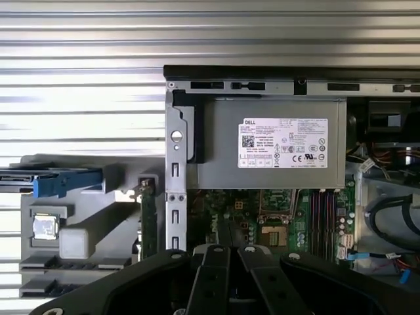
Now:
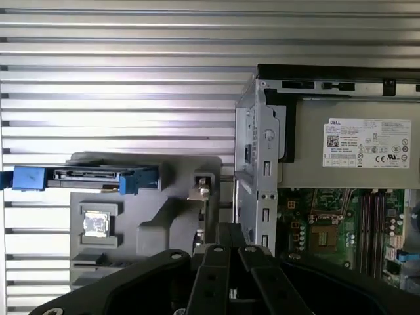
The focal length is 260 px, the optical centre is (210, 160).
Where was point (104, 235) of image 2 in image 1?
[54, 237]
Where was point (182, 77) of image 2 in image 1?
[130, 79]
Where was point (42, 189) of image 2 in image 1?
out of view
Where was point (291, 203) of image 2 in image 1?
[239, 204]
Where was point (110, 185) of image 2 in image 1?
[27, 188]
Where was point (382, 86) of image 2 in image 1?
[293, 85]
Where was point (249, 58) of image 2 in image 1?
[196, 59]
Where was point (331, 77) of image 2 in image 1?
[240, 77]
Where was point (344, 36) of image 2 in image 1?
[292, 35]
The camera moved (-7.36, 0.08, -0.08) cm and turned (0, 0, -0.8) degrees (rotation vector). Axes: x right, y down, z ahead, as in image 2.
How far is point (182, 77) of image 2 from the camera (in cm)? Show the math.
In image 1: (130, 79)
Lens distortion: small
With the camera's turn undone = (130, 79) rotated by (0, 0, 0.8) degrees = (131, 78)
Parallax in x = 131 - 182 = -51 px
Pixels from centre = 131 - 210 = -79 px
Depth = (focal length * move right - pixels from centre * move ahead) / parallax = (260 * (-7.36) - (-79) * (-0.08)) / (-51) = (-1913.6 - 6.32) / (-51) = -1919.92 / (-51) = 37.6 cm
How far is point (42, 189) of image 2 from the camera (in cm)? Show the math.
In image 1: out of view, so can't triangulate
Depth: about 22.1 cm
